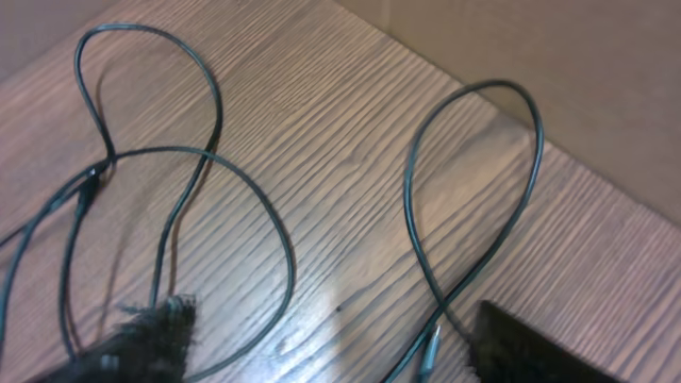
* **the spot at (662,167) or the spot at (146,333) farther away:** the spot at (662,167)
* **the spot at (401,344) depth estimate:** 235 millimeters
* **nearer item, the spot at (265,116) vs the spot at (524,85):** the spot at (524,85)
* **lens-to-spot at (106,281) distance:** 265 millimeters
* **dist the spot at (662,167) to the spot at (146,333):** 297 millimeters
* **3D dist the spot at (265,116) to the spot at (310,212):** 99 millimeters
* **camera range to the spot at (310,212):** 272 millimeters
